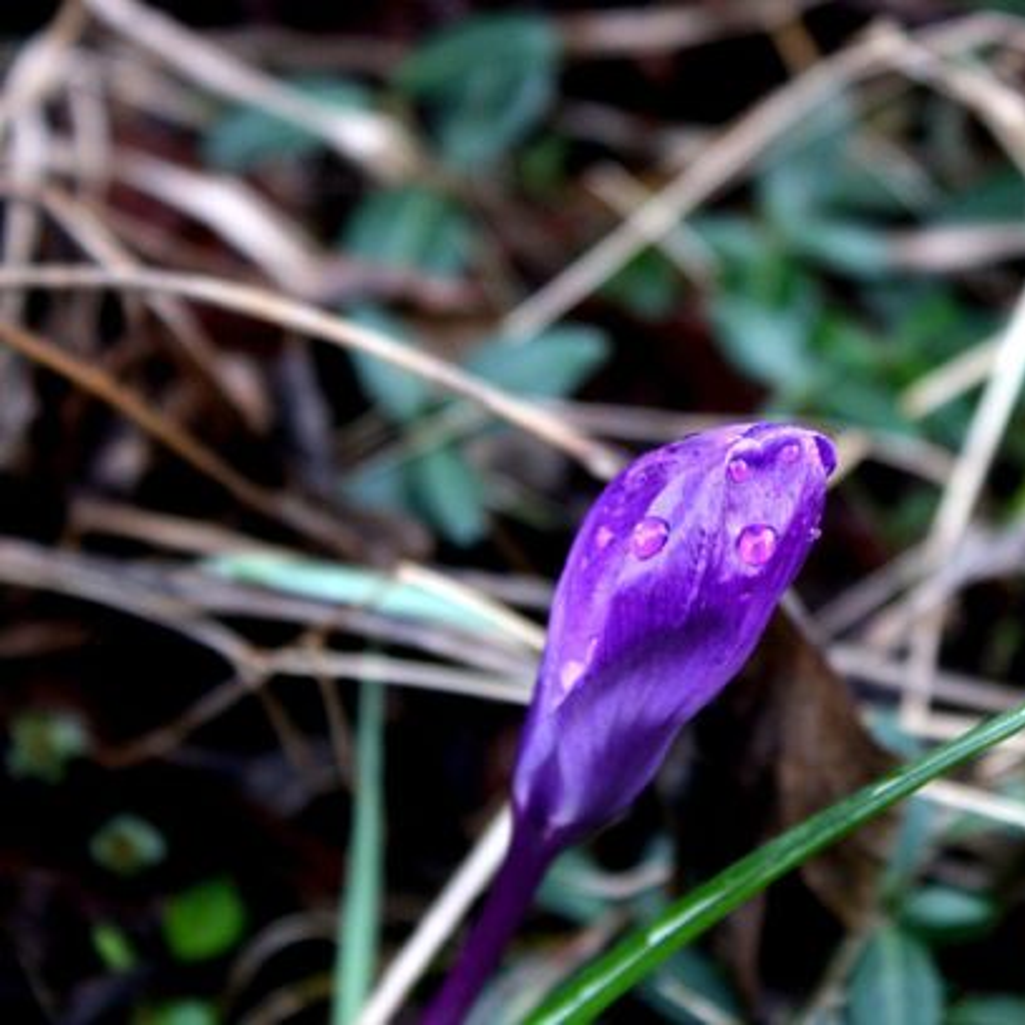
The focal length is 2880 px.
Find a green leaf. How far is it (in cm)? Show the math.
Location: (351, 588)
Edge pixels: (207, 560), (499, 628)
Size in the image = √((499 − 207)² + (628 − 560)²) = 300 px
True size ≈ 2.9 cm
Distance from the camera = focal length × true size ÷ size in the image = 2880 × 2.9 ÷ 300 = 27.8 cm
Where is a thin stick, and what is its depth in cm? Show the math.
Location: (696, 182)
Edge pixels: (504, 333), (877, 36)
Size in the image = √((877 − 504)² + (333 − 36)²) = 477 px
True size ≈ 6.0 cm
Distance from the camera = focal length × true size ÷ size in the image = 2880 × 6.0 ÷ 477 = 36.2 cm
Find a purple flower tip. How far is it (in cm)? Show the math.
Location: (661, 610)
Edge pixels: (535, 822), (776, 424)
Size in the image = √((776 − 535)² + (822 − 424)²) = 465 px
True size ≈ 3.5 cm
Distance from the camera = focal length × true size ÷ size in the image = 2880 × 3.5 ÷ 465 = 21.7 cm
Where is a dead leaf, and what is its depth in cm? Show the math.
Location: (774, 792)
Edge pixels: (779, 615), (784, 988)
Size in the image = √((784 − 779)² + (988 − 615)²) = 373 px
True size ≈ 3.5 cm
Distance from the camera = focal length × true size ÷ size in the image = 2880 × 3.5 ÷ 373 = 27.0 cm
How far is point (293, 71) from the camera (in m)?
0.368
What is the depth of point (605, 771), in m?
0.229
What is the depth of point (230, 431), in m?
0.308
